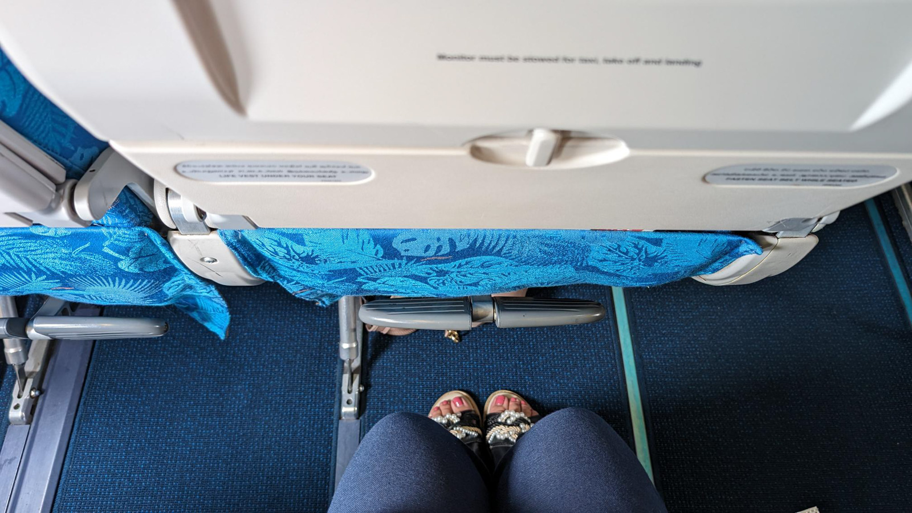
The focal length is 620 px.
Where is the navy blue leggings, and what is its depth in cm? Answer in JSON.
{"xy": [515, 485], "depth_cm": 62.5}
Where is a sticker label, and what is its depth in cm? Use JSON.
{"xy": [275, 171], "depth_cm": 39.1}
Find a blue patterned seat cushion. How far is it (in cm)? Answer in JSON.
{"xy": [475, 259], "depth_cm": 56.3}
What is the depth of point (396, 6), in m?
0.30
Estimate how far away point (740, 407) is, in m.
0.91
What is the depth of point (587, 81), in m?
0.33
